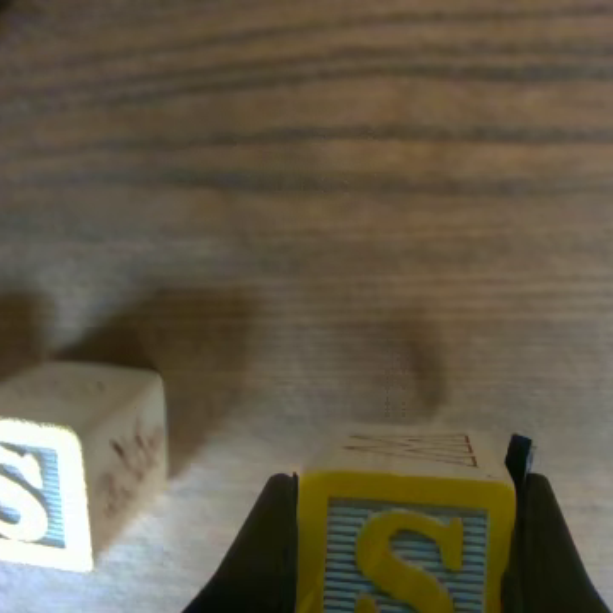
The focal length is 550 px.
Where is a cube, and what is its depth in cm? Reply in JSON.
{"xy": [50, 448], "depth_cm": 10.2}
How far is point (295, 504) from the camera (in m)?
0.079
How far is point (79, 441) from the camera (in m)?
0.101
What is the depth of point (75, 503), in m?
0.104
